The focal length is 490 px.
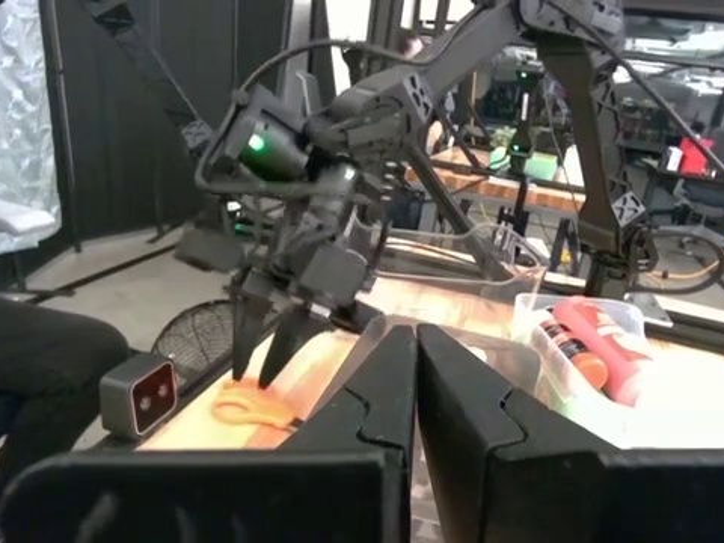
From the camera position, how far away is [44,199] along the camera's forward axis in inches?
94.87

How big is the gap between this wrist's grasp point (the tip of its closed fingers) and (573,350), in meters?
0.331

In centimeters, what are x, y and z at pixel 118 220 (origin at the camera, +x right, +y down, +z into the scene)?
(-146.0, -30.3, 298.4)

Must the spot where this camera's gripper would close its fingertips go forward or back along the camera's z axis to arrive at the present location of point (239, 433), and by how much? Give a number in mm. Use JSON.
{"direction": "forward", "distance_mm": 273}

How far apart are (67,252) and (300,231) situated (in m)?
2.760

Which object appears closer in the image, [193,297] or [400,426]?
[400,426]

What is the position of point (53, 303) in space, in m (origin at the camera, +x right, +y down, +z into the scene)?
(-1.376, 0.146, 2.224)

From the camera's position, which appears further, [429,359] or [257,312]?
[257,312]

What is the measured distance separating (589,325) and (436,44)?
28.6cm

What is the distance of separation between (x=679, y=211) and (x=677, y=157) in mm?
423

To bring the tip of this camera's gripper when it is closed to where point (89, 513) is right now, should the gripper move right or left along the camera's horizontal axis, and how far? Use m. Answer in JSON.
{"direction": "left", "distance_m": 0.034}

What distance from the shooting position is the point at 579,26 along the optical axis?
45.5 centimetres

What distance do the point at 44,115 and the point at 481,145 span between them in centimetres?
203.1

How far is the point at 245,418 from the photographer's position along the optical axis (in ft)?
1.308

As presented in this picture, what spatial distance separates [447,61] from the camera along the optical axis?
1.399 feet

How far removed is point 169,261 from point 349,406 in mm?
2964

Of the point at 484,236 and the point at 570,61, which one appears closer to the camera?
the point at 570,61

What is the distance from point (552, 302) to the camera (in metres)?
0.505

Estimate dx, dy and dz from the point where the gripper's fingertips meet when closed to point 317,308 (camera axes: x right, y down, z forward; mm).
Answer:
(-51, 13, 308)

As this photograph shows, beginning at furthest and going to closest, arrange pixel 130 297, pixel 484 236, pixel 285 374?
pixel 130 297 > pixel 484 236 > pixel 285 374

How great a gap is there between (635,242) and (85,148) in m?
2.833

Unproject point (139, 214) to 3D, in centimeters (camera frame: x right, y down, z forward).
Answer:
(-139.2, -35.4, 311.4)

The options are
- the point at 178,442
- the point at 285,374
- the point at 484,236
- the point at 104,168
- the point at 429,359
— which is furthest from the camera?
the point at 104,168

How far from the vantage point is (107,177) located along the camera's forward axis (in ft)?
9.323

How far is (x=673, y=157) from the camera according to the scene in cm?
334.0

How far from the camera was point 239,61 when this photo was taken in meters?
3.305

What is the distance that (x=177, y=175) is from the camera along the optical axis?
3.273 meters
